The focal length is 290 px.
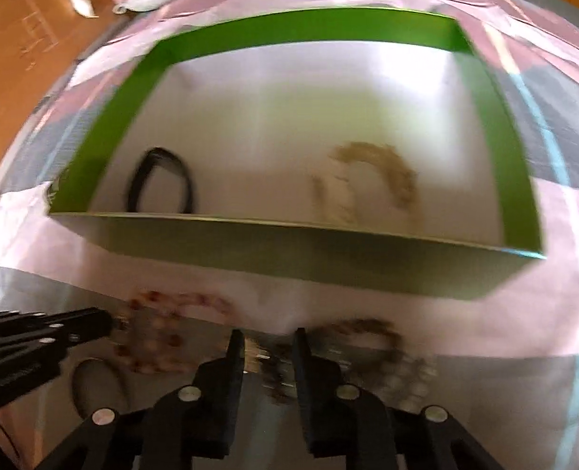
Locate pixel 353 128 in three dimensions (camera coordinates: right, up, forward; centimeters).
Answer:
(5.0, 8.2, 21.2)

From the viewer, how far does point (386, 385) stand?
13.4 centimetres

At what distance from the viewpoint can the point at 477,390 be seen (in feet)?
0.40

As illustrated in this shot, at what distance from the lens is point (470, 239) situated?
0.520ft

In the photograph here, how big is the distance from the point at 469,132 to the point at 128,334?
300 millimetres

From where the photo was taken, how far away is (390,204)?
180 millimetres

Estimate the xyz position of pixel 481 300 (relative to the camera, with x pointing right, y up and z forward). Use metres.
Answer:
(0.114, -0.035, 0.142)

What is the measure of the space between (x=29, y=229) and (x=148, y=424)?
36.6 cm

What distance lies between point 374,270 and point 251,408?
0.10 metres

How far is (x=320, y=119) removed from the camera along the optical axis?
223 mm

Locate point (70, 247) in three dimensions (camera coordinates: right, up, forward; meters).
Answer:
(-0.213, -0.007, 0.228)

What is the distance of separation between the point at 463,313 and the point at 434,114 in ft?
0.52

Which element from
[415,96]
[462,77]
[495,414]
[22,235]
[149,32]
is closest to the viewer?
[495,414]

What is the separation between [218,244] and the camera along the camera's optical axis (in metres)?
0.14

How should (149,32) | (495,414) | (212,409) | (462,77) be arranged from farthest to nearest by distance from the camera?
(149,32) → (462,77) → (495,414) → (212,409)

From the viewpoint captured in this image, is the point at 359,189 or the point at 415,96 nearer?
the point at 359,189

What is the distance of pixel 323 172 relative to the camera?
0.494ft

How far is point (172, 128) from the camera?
260 millimetres

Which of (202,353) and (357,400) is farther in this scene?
(202,353)

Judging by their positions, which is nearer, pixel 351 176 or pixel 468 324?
pixel 468 324

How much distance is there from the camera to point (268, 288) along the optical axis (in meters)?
0.17

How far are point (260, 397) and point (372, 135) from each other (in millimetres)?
194

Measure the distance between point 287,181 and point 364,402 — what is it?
6.23 inches
